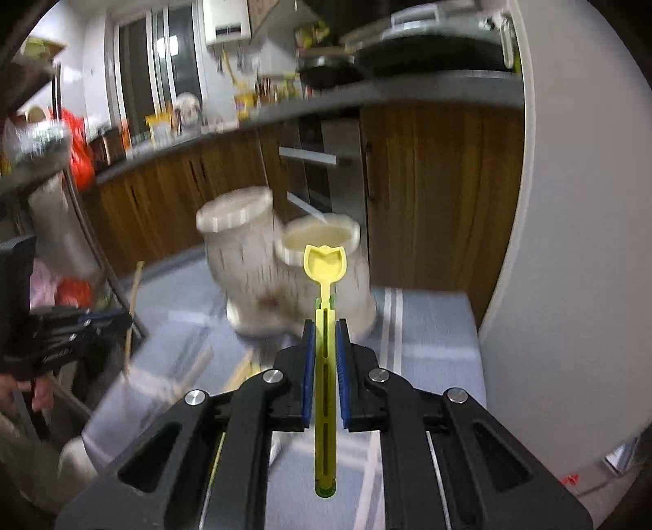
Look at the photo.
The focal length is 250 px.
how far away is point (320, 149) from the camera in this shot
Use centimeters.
74.0 centimeters
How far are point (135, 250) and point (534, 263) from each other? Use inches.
71.0 inches
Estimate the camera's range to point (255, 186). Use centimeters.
150.7 centimeters
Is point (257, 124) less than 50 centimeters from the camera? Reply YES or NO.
NO
